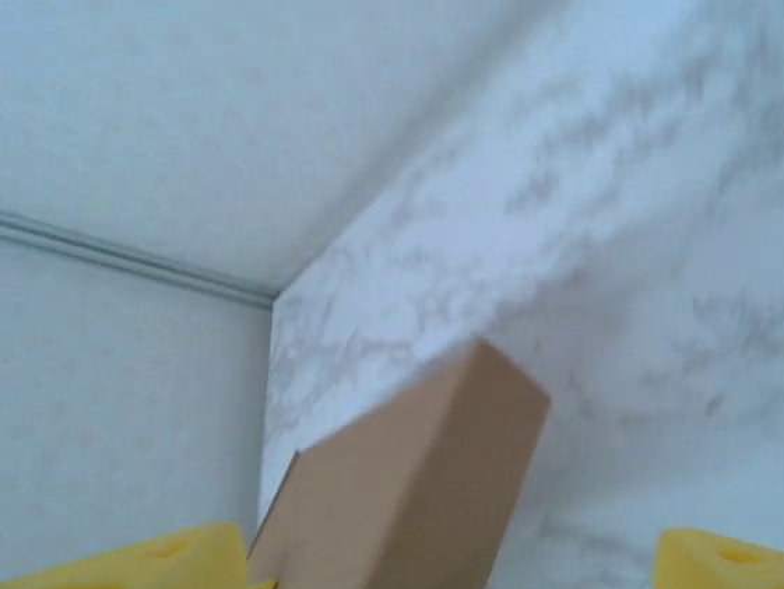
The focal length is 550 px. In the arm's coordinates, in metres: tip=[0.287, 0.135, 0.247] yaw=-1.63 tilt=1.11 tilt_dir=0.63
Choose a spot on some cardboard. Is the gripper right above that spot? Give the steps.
Cardboard: pixel (467, 430)
Spot straight below the gripper: right of the picture
Offset right in the picture ≈ -0.100 m
Offset up in the picture ≈ 0.043 m
Picture right, in the arm's axes = (cos(yaw), sin(yaw)) = (cos(-1.63), sin(-1.63)) = (-0.059, -0.998)
Picture up, in the arm's axes = (-sin(yaw), cos(yaw)) = (0.998, -0.059)
Move = offset right * picture right + offset up * picture up = -0.100 * (-0.059, -0.998) + 0.043 * (0.998, -0.059) = (0.049, 0.097) m
Goal = tip + move = (0.287, 0.135) + (0.049, 0.097) = (0.336, 0.232) m
Length of the move = sqrt(0.049^2 + 0.097^2) = 0.109 m
Lined up (within 0.02 m)? 0.109 >= 0.02, so no
